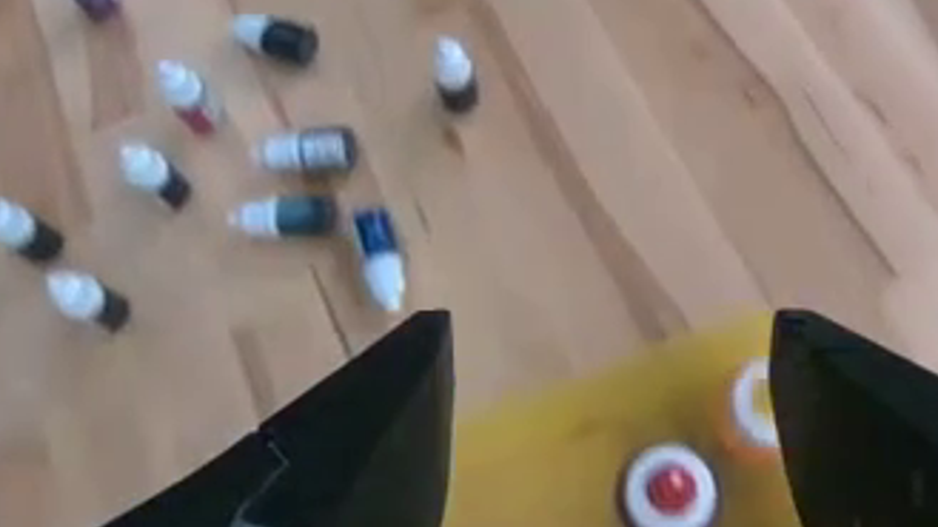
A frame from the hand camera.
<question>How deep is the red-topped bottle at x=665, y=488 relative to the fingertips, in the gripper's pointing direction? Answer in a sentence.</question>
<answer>The axial distance from the jaws to the red-topped bottle at x=665, y=488 is 13.6 centimeters.</answer>
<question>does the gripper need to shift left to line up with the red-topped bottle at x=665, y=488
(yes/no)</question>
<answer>no</answer>
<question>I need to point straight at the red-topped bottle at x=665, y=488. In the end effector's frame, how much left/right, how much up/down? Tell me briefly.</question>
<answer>You'd move 2.6 centimeters right and 12.4 centimeters down.</answer>
